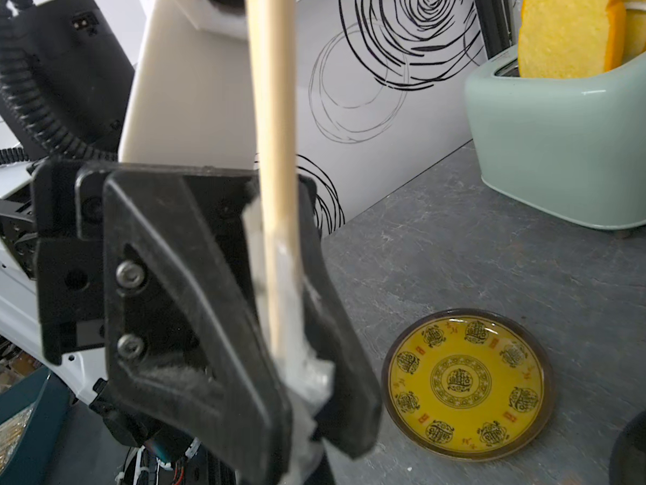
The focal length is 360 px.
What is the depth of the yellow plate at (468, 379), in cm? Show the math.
Real size ≈ 14.1 cm
Edge pixels: (459, 309), (476, 460)
Size in pixels = √((476 − 459)² + (460 − 309)²) = 152 px
Depth = focal length × real size / size in pixels = 360 × 14.1 / 152 = 33.4 cm
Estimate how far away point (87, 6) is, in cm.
16.0
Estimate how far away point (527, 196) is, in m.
0.456
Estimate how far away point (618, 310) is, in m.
0.334
